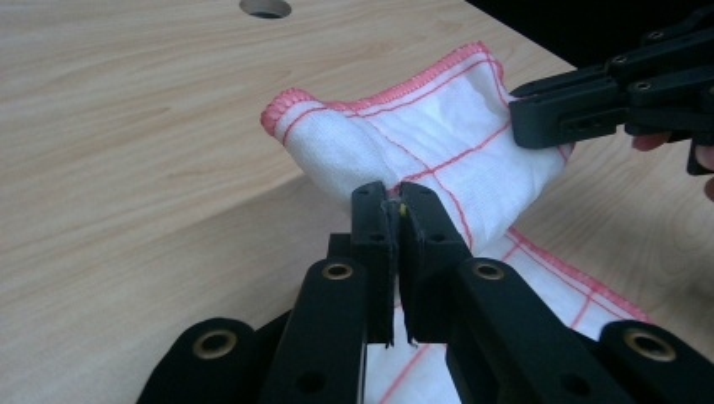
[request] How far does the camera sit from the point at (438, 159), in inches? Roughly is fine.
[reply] 6 inches
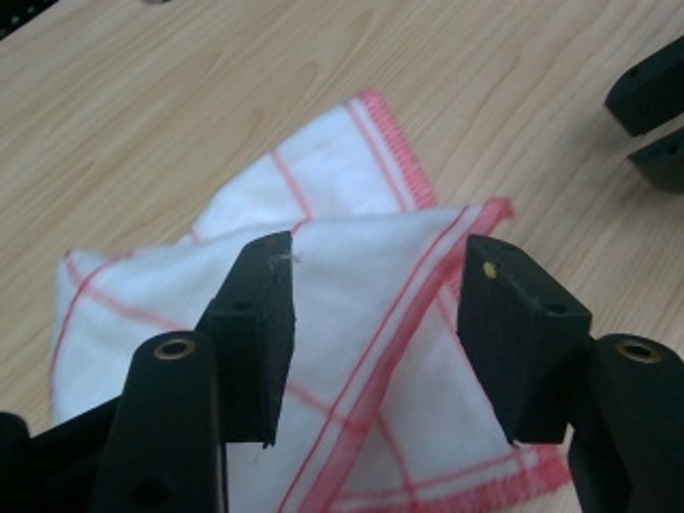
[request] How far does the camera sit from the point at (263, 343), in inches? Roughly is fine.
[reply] 3 inches
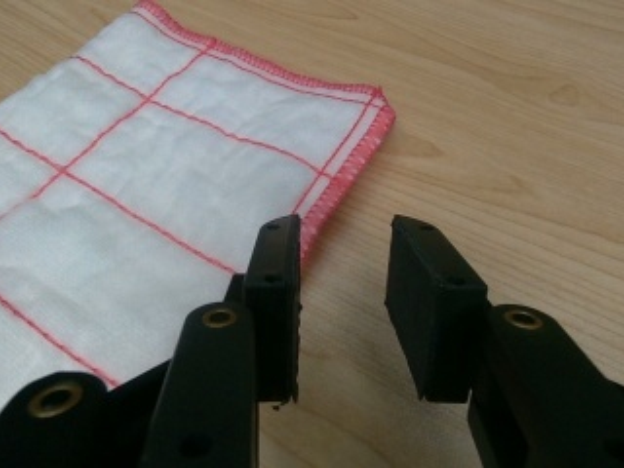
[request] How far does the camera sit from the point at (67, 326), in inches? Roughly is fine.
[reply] 5 inches
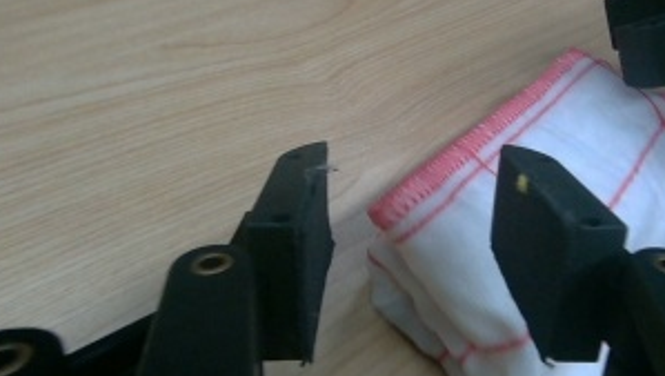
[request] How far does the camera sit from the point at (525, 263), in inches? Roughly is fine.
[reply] 3 inches
